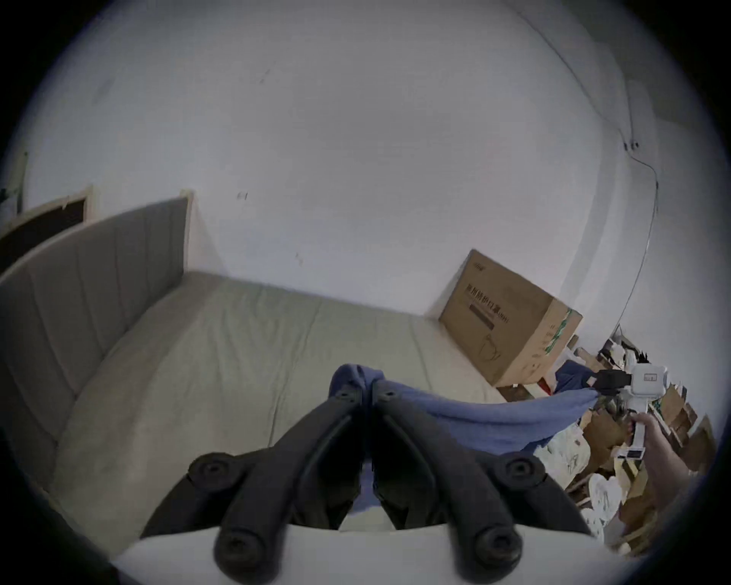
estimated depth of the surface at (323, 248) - 100 centimeters
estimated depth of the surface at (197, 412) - 36 centimeters
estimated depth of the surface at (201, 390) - 41 centimeters
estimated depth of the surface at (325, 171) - 84 centimeters
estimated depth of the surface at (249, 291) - 90 centimeters
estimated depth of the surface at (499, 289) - 96 centimeters
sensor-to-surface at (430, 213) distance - 103 centimeters
